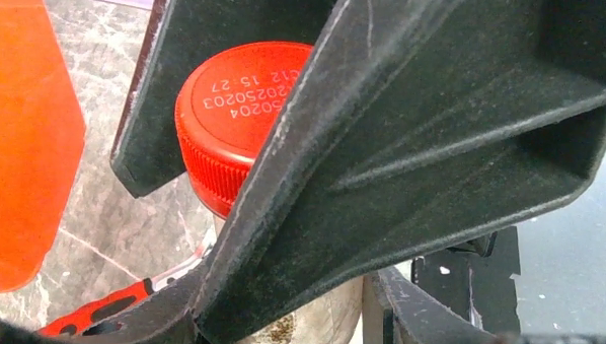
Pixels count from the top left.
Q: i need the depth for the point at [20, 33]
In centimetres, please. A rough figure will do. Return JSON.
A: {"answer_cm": 38}
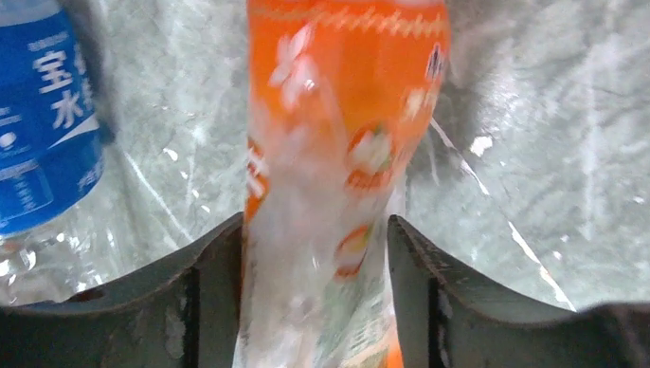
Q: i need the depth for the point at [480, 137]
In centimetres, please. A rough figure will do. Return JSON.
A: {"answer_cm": 14}
